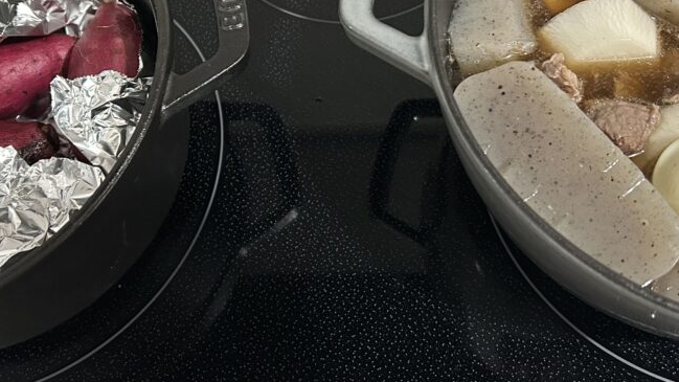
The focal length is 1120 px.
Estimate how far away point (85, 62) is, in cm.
46.2
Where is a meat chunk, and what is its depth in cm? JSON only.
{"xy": [625, 121], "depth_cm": 44.5}
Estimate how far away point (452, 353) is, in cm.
43.8
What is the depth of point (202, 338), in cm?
44.3
